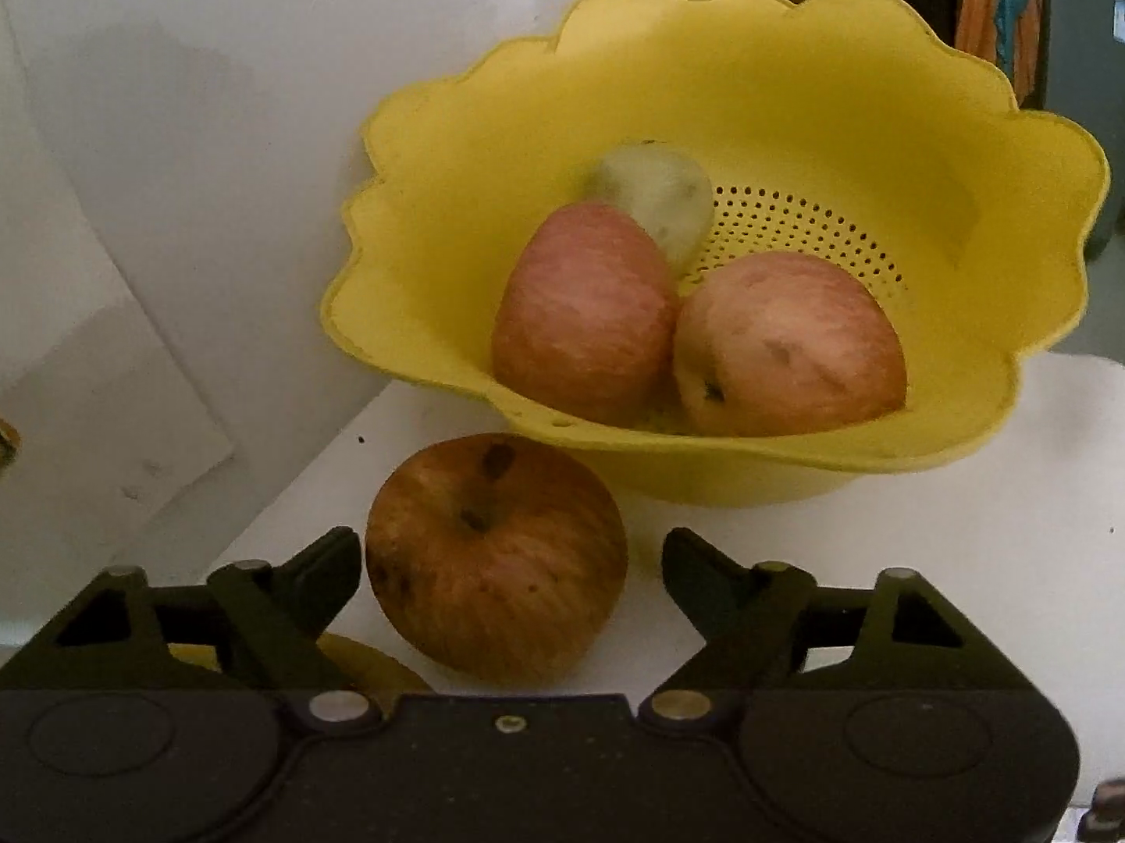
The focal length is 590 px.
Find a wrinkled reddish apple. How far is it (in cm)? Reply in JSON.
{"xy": [497, 562], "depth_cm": 11.8}
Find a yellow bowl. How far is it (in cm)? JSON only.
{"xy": [817, 94], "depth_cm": 17.2}
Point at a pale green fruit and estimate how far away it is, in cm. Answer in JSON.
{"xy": [653, 194], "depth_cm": 19.4}
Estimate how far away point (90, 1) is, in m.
0.106
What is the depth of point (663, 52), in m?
0.194
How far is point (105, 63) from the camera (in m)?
0.119
